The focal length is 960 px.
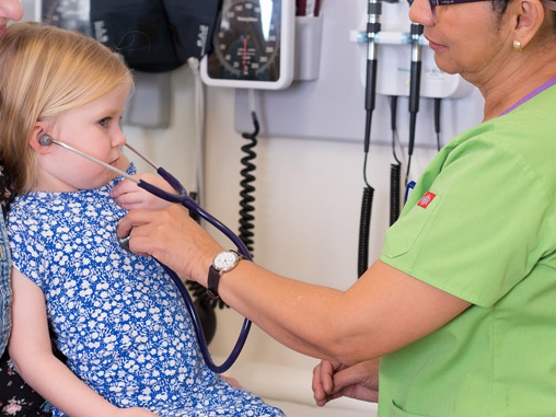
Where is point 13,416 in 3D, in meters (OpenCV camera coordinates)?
(-0.38, 0.30, 1.35)

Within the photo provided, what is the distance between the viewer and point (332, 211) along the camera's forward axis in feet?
6.72

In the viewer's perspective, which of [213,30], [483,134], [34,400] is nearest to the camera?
[483,134]

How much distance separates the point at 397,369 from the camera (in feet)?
4.24

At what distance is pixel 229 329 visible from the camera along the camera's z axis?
2.20 meters

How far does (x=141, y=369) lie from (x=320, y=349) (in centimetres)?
28

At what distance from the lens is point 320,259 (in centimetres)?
207

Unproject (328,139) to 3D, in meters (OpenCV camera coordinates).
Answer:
(0.11, -0.14, 2.02)

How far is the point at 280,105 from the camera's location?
6.65 ft

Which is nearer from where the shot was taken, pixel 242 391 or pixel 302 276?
pixel 242 391

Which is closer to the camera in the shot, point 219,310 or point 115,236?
point 115,236

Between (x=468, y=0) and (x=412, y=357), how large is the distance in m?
0.46

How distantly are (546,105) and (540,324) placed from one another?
266 millimetres

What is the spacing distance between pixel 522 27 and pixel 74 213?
66cm

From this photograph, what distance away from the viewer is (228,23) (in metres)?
1.90

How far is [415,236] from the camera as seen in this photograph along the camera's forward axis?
1.13 meters

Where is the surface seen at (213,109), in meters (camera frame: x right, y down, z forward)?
(-0.14, -0.22, 2.13)

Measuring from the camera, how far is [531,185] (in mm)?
1108

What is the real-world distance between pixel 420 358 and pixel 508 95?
0.36 m

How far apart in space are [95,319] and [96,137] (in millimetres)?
264

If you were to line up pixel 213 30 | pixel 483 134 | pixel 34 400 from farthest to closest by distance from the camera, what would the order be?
1. pixel 213 30
2. pixel 34 400
3. pixel 483 134

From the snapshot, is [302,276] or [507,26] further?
[302,276]

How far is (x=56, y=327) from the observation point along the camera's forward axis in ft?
4.41
